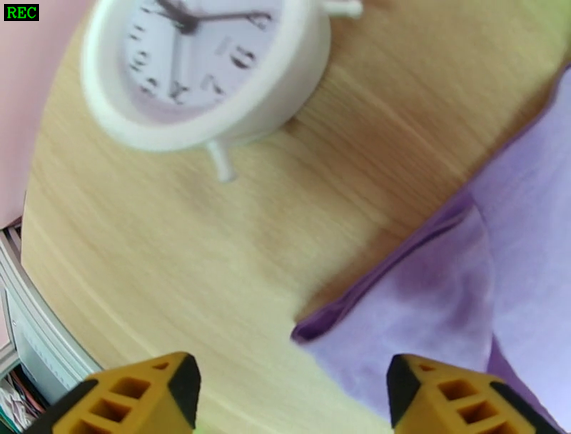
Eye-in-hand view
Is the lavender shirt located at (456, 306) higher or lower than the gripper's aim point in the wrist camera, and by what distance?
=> Up by 0.2 cm.
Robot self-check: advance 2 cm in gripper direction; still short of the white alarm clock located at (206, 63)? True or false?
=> True.
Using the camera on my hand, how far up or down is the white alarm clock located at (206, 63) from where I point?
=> Up by 9.1 cm.
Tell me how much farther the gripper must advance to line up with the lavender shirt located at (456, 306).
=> Around 2.3 cm.
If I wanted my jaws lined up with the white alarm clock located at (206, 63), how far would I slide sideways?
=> Left by 2.8 cm.
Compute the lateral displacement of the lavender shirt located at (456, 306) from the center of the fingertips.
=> Right by 6.9 cm.
